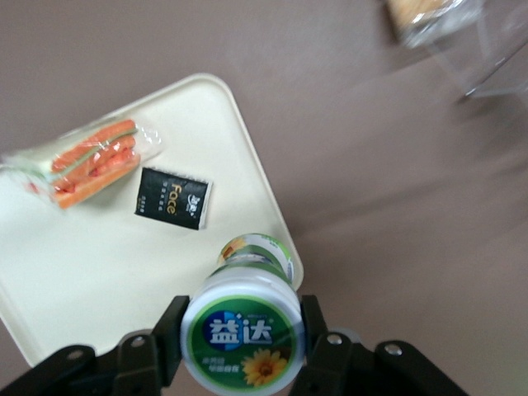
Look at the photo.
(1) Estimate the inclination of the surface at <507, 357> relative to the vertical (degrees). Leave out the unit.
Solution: 90
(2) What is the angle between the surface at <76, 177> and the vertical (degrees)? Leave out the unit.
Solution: 38
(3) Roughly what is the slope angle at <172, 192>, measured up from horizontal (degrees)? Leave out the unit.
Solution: 3
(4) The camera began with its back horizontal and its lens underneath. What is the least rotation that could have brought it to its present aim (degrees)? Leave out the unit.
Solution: 12
